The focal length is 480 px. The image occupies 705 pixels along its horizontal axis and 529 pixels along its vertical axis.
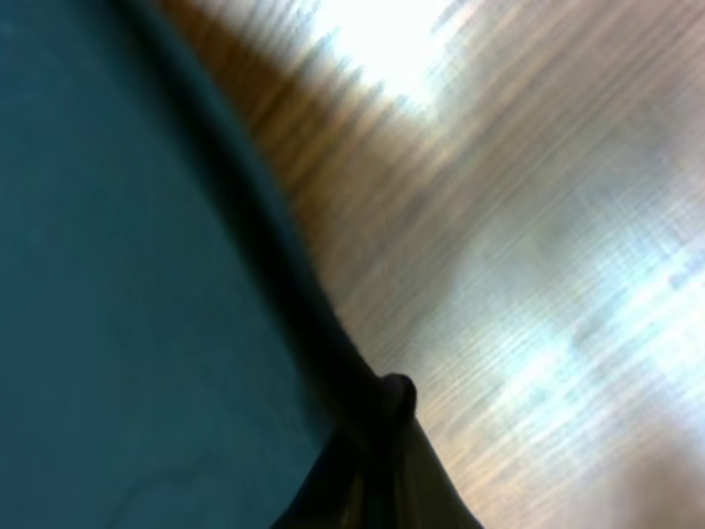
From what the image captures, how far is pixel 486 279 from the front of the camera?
0.204 m

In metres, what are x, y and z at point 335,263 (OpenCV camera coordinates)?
(-0.007, 0.000, 0.216)

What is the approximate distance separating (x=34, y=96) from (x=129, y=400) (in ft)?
0.509

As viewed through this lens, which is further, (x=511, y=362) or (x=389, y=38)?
(x=511, y=362)

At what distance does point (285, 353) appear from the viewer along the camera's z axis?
0.753 ft

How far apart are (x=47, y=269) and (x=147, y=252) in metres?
0.059

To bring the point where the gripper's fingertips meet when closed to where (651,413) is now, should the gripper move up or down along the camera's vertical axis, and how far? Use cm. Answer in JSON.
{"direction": "down", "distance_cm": 3.5}

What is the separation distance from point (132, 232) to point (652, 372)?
0.803ft

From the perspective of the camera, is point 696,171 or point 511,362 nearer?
point 696,171

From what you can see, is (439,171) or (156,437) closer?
(439,171)

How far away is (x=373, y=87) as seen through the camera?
0.183 metres

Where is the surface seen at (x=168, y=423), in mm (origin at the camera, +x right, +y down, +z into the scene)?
(-99, 86, 261)

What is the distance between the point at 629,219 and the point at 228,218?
0.548ft

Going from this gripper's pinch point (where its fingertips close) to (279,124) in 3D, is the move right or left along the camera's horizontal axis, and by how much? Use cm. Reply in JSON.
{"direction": "left", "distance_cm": 3.4}

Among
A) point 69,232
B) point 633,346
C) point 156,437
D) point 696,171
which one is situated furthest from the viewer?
point 156,437

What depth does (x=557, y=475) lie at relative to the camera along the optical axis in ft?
0.780

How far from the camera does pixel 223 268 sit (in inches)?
8.72

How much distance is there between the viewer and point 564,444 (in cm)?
22.9

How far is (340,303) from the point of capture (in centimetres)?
22.4

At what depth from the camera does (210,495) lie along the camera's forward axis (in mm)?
269

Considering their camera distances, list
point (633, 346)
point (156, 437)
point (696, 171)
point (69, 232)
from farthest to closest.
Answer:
point (156, 437) > point (69, 232) > point (633, 346) > point (696, 171)

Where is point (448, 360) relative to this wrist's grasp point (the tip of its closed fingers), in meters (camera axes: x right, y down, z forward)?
(0.041, 0.011, 0.129)

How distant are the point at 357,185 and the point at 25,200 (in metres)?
0.161

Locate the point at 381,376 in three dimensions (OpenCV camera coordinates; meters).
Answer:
(0.015, 0.056, 0.236)

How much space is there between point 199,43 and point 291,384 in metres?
0.155

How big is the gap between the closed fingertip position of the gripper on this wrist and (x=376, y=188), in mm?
123

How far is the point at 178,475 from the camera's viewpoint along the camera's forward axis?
27.0cm
